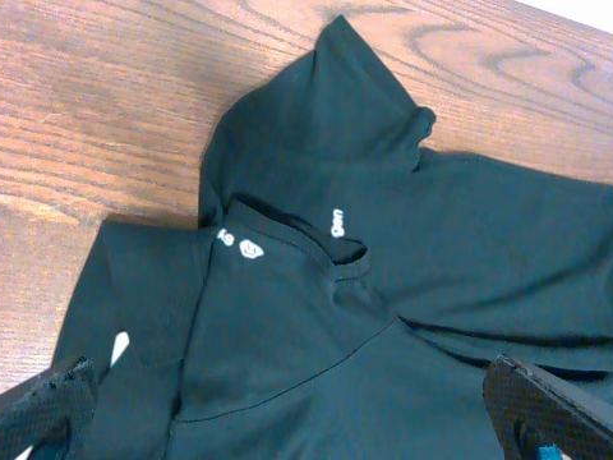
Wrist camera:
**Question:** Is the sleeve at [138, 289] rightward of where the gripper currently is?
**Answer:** No

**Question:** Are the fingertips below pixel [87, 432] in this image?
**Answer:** No.

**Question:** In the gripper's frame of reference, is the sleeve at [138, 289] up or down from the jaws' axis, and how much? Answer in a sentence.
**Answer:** Shift 10.1 cm down.

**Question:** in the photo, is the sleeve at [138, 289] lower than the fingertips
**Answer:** No.

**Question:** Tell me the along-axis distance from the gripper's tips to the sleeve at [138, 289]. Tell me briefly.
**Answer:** 18.4 cm in the pointing direction.

